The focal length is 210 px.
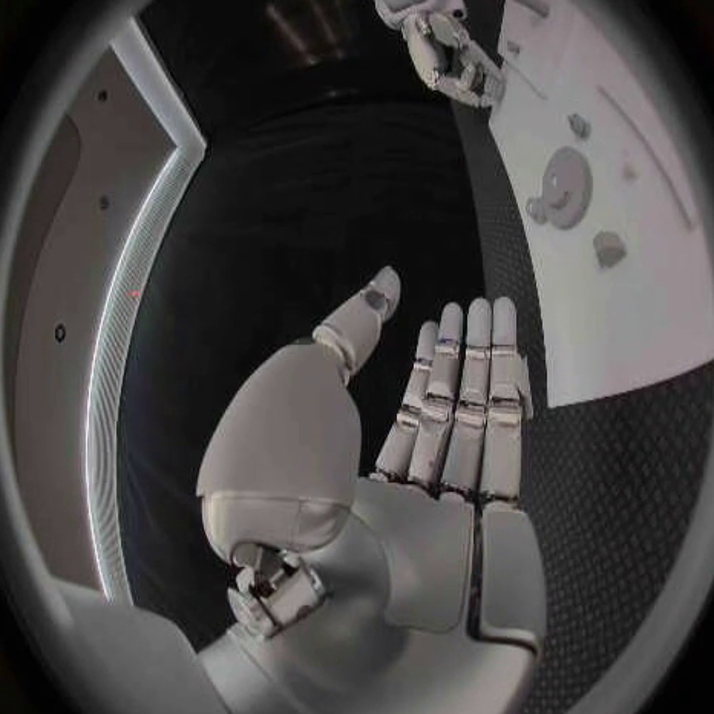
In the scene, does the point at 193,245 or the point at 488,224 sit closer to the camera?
the point at 488,224

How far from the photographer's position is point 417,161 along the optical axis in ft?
2.365

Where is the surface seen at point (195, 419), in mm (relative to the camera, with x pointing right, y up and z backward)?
(-611, -184, -636)

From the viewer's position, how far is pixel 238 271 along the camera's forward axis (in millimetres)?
779

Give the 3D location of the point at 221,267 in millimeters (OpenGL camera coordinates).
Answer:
(-621, 329, -807)

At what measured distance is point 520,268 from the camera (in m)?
0.201

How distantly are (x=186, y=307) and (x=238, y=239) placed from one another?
36.8cm

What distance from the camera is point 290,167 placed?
0.891 m

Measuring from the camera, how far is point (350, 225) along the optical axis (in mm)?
713

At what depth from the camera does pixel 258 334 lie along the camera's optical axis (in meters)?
0.678

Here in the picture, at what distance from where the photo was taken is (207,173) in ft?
3.632

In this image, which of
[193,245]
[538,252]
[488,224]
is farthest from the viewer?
[193,245]

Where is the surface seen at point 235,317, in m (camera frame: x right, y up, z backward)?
(-0.473, 0.123, -0.728)

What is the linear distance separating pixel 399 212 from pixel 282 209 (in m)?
0.518

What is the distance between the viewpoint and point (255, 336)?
678 mm

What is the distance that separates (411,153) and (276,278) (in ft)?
2.362

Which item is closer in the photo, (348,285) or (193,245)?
(348,285)

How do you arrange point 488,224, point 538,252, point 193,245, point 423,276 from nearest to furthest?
point 538,252 < point 488,224 < point 423,276 < point 193,245

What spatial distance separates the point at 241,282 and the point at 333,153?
2.198ft

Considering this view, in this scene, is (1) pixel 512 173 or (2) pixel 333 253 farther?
(2) pixel 333 253

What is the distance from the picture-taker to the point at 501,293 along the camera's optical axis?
0.823ft

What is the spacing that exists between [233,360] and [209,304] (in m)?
0.313

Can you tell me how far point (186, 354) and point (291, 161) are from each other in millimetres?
930
